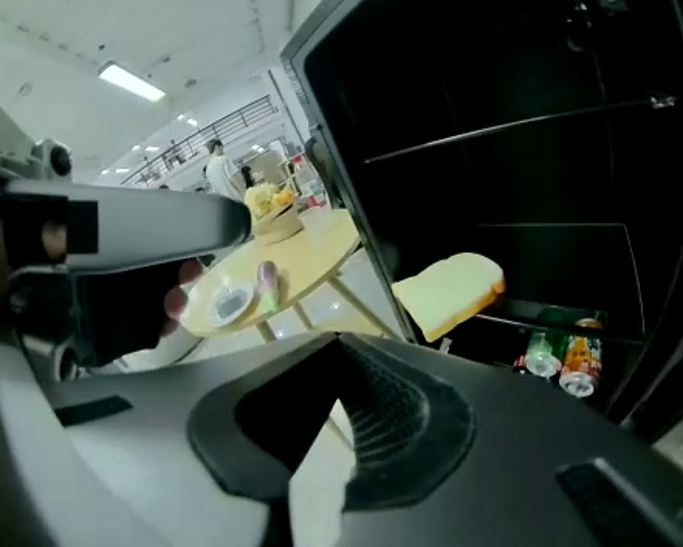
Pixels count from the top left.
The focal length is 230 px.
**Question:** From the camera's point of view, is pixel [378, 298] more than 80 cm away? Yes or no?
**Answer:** Yes

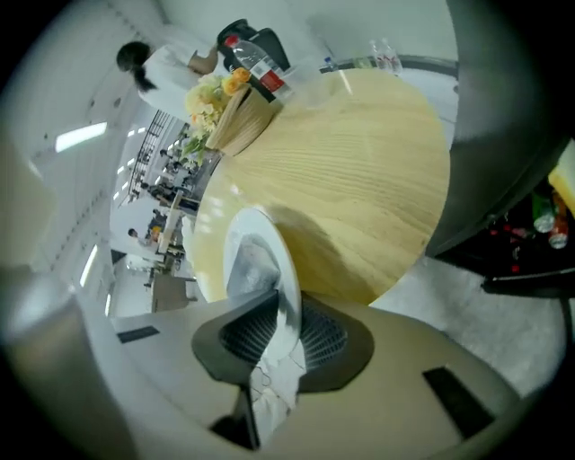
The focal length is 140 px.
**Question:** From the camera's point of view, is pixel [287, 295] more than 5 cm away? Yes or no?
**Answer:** Yes

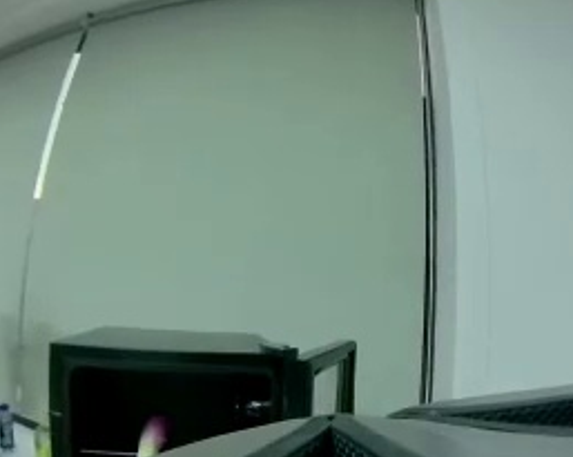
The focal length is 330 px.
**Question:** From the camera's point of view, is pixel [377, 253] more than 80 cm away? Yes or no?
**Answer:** Yes

